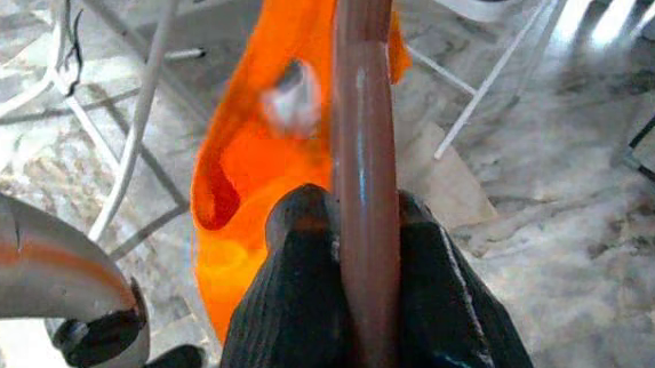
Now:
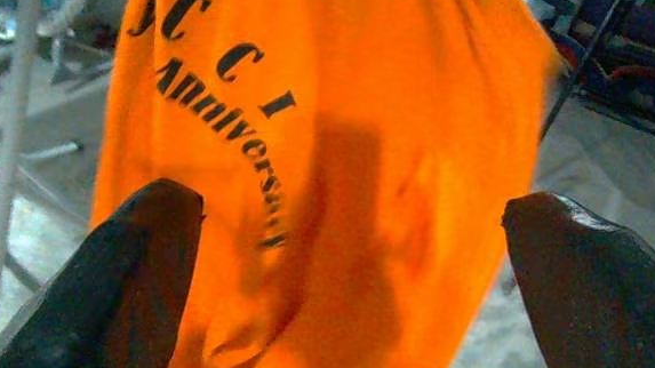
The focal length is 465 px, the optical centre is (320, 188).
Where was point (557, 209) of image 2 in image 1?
on the gripper
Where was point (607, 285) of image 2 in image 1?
on the gripper
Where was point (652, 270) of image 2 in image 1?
on the gripper
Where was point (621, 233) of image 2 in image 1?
on the gripper
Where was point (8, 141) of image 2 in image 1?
[161, 29]
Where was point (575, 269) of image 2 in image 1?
on the gripper
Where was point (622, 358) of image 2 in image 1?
on the gripper
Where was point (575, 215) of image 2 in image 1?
on the gripper
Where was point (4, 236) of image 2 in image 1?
[145, 114]
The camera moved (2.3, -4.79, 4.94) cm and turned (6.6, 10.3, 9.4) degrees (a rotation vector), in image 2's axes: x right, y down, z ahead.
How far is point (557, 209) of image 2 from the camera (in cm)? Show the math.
In image 1: it moves with the camera, so can't triangulate
Depth ≈ 8.7 cm
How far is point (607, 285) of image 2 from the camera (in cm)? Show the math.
In image 1: it moves with the camera, so can't triangulate
Depth ≈ 6.7 cm
